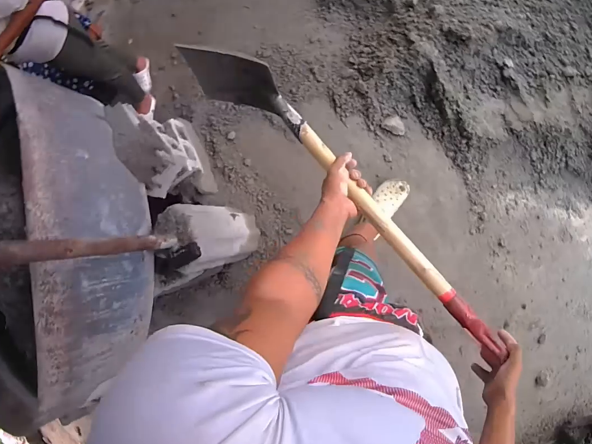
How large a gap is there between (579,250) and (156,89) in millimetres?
2471

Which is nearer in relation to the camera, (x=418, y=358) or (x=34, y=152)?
(x=418, y=358)

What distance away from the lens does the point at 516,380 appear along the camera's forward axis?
46.5 centimetres

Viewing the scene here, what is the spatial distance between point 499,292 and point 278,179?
113.3 centimetres

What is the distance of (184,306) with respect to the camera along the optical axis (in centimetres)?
176.9

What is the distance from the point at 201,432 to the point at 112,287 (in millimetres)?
903

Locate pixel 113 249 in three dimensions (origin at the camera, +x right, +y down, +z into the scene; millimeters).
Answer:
(-454, 70, 770)

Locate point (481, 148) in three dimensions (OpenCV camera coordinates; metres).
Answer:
(0.796, -0.315, 1.310)

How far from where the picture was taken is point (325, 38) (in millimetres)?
1529

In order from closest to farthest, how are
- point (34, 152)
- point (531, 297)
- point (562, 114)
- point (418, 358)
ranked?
point (418, 358) → point (34, 152) → point (562, 114) → point (531, 297)

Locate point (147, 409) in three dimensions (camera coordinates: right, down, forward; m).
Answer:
(-0.075, 0.091, 0.140)

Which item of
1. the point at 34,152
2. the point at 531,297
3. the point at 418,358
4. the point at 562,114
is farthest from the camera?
the point at 531,297

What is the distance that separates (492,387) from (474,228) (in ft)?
3.290

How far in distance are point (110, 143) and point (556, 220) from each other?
1869mm

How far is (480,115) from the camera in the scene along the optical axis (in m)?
1.271

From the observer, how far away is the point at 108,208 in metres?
0.900

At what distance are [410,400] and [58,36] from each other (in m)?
1.492

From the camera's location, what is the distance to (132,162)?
1.069 metres

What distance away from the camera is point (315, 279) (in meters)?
0.492

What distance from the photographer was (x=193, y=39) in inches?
69.85

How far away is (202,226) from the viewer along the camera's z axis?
110.4 centimetres

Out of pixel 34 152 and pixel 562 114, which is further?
pixel 562 114
